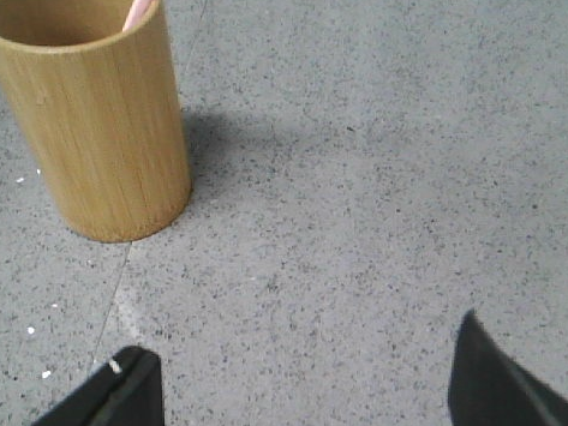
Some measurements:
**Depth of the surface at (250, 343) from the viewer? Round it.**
12 in

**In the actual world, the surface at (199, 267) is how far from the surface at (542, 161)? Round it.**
9 in

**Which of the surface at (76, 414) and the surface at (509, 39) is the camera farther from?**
the surface at (509, 39)

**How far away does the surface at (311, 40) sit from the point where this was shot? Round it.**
18 in

